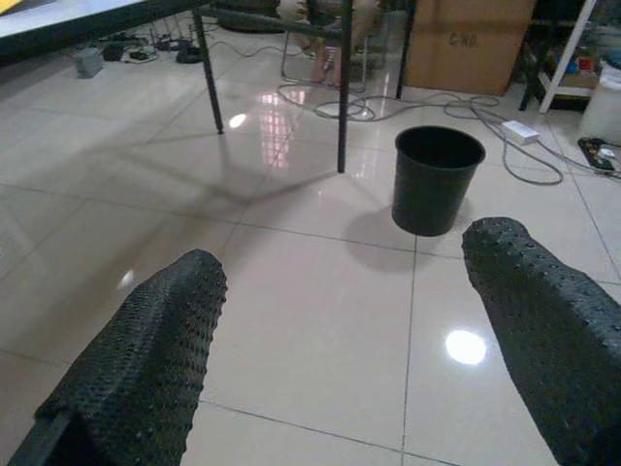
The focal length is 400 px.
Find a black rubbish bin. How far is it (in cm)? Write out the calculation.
Location: (419, 201)
Endpoints: (395, 179), (468, 183)
Span in the image = √((468 - 395)² + (183 - 179)²) = 73 px
Physical span ≈ 19.4 cm
Depth = focal length · physical span / span in the image = 400 · 19.4 / 73 = 106.3 cm
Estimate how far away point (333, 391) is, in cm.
82.4
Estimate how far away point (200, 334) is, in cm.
8.2
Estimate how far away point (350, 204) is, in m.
1.278
